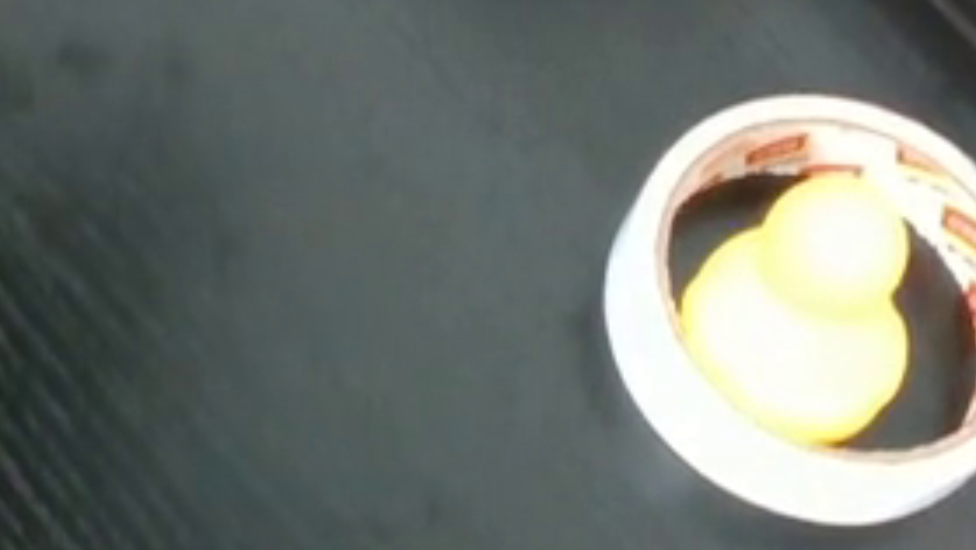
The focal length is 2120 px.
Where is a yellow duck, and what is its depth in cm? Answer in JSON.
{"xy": [792, 327], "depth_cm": 43.1}
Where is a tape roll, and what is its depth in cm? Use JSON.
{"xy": [956, 208], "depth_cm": 45.8}
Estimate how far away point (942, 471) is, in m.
0.42
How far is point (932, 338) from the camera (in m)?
0.46
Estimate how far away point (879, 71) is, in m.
0.50
